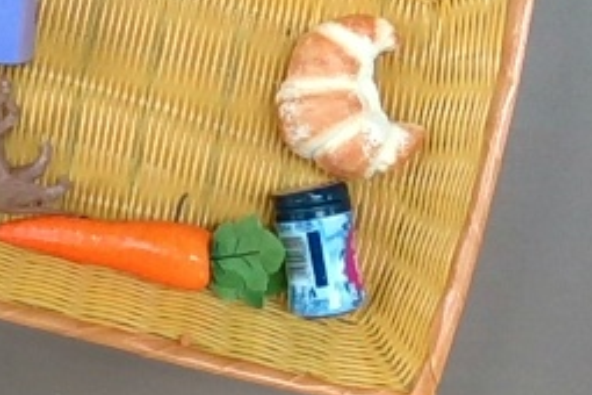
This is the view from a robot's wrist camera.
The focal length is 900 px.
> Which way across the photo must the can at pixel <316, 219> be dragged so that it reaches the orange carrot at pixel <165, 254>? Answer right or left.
left
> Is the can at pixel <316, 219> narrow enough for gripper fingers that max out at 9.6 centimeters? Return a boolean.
True
